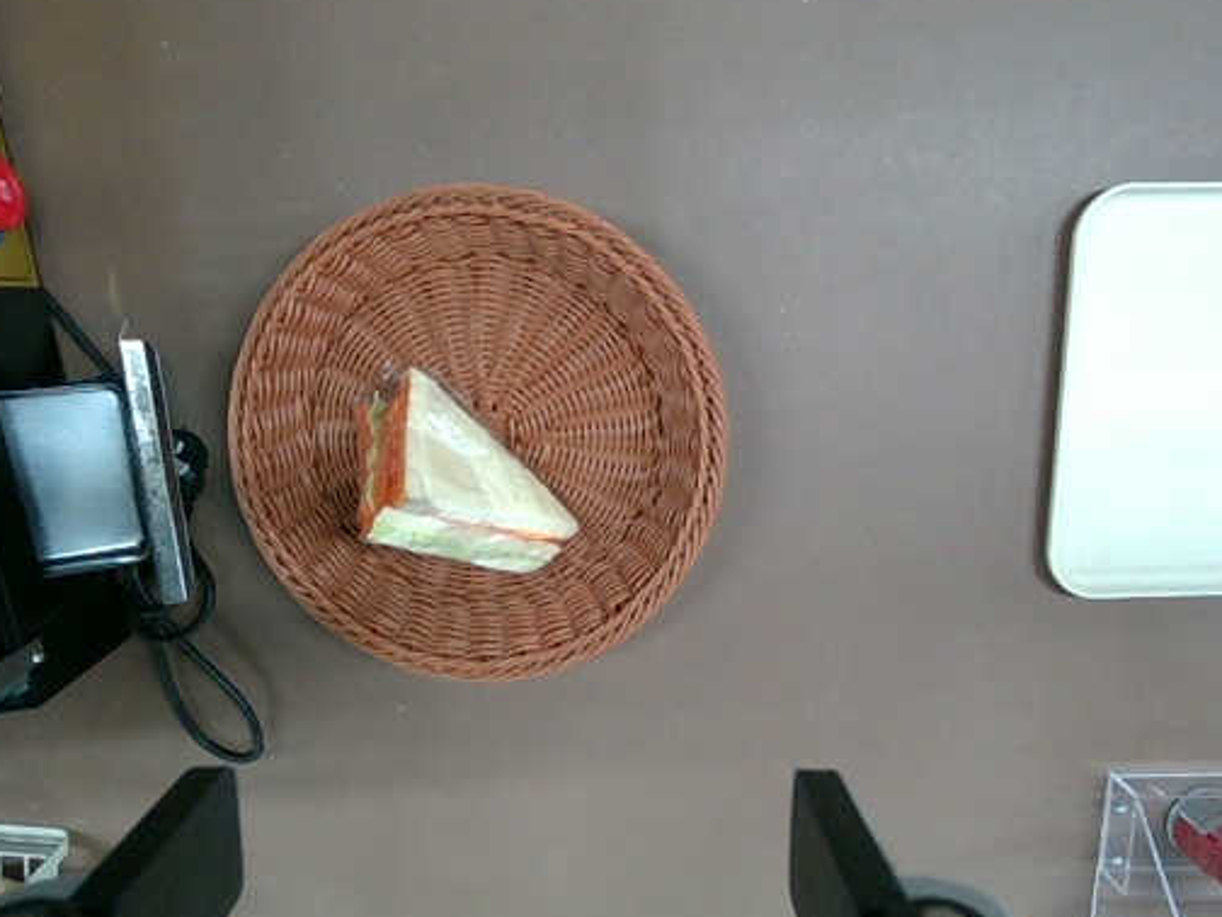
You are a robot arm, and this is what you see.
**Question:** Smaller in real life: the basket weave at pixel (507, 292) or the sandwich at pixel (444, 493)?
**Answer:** The sandwich.

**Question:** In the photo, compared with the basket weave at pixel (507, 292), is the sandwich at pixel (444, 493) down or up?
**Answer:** Down.

